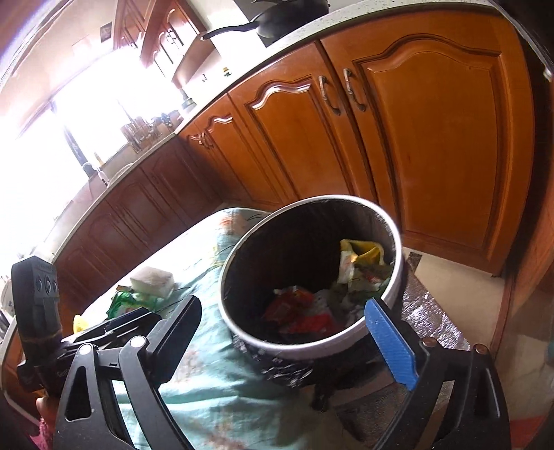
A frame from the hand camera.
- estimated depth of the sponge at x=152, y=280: 11.8 inches.
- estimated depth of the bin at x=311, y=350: 5.4 inches.
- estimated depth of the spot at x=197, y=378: 7.0 inches.
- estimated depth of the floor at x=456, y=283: 18.5 inches.
